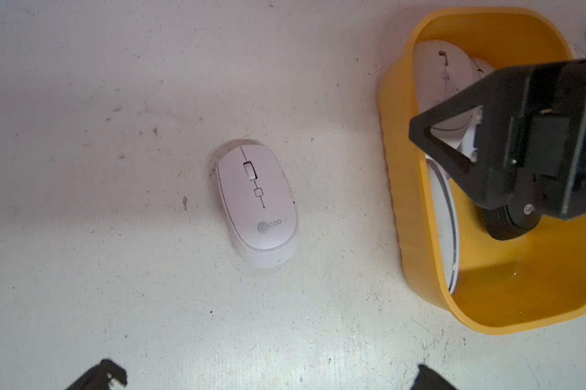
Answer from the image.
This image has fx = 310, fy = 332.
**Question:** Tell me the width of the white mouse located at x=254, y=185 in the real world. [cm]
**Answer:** about 6 cm

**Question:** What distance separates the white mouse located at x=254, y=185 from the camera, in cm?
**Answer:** about 25 cm

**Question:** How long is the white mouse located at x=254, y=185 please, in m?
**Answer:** about 0.10 m

